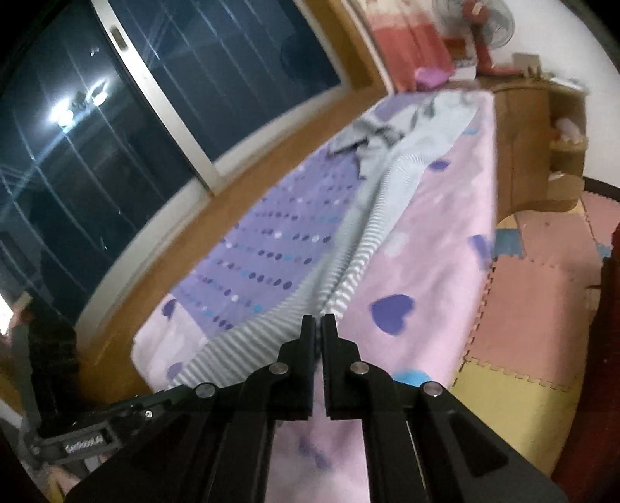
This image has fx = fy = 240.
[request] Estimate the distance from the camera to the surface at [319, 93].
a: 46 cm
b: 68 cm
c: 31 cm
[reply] b
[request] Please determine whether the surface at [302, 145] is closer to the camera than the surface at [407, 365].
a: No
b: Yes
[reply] a
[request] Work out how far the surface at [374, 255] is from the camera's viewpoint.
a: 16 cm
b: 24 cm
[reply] b
